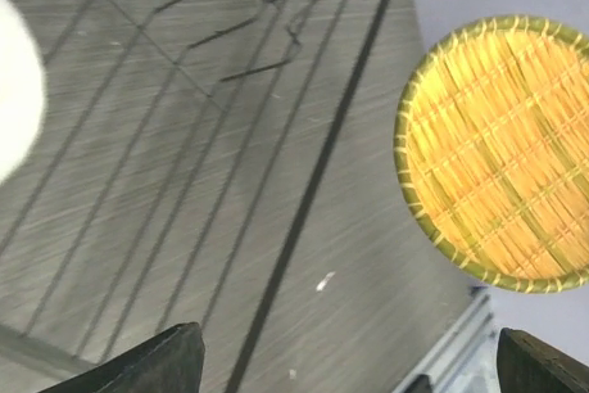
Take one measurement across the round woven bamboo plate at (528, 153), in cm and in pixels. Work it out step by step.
Physical span: about 17.8 cm
Opposite edges: (526, 17), (526, 292)
Span in pixels = 292 - 17 = 275 px
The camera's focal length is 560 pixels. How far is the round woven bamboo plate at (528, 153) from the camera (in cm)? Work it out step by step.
Depth = focal length * physical span / span in pixels = 560 * 17.8 / 275 = 36.2 cm
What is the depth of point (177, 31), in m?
0.385
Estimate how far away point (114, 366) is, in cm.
10.6
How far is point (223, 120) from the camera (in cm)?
41.8
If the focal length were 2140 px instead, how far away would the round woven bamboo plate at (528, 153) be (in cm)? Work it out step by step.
Depth = focal length * physical span / span in pixels = 2140 * 17.8 / 275 = 138.5 cm
